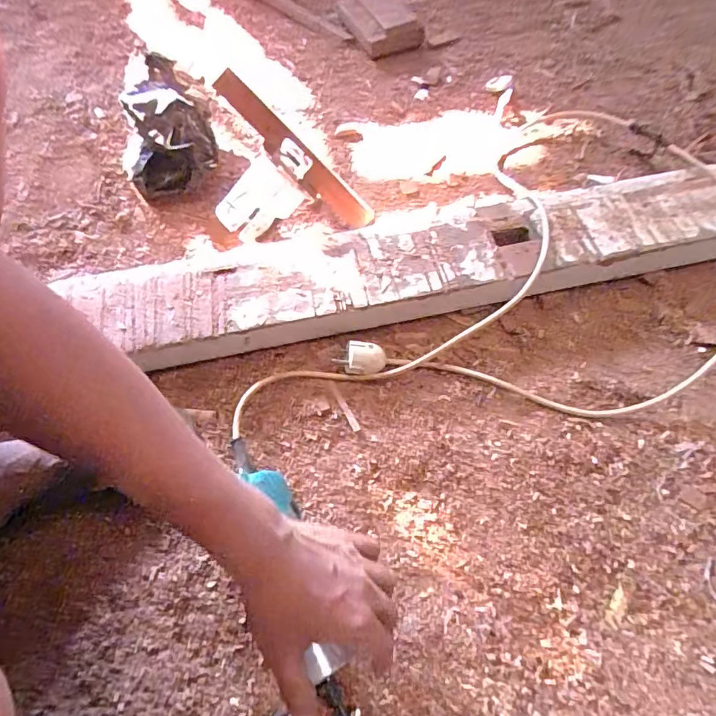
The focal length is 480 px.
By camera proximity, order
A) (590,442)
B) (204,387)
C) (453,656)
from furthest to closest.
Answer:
(204,387), (590,442), (453,656)

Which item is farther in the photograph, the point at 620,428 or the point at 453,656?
the point at 620,428

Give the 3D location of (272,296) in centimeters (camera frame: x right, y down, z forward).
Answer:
(-9.8, -7.1, 55.8)

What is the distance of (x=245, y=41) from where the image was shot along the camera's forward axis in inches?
38.37

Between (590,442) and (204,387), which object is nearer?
(590,442)

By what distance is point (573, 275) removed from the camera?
0.593 m

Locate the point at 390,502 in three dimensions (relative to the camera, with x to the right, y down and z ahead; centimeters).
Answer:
(3.2, 14.6, 48.8)

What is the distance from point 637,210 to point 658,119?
33.0 cm

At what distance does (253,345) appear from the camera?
0.556m

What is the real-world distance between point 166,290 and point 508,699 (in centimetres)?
53.0

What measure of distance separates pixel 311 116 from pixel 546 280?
53.0cm

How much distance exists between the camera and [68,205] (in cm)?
74.8

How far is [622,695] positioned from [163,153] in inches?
32.34

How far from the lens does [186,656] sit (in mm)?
427

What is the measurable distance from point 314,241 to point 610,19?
32.81 inches

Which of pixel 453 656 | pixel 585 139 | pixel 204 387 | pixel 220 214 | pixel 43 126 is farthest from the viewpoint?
pixel 43 126

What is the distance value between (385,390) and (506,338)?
162 millimetres

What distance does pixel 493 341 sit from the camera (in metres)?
0.582

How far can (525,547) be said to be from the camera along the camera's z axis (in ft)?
1.518

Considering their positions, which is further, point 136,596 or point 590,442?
point 590,442

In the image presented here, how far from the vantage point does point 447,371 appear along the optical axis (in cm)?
55.8

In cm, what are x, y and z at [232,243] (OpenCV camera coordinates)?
(-17.2, -15.8, 66.7)

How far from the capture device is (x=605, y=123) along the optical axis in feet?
2.599
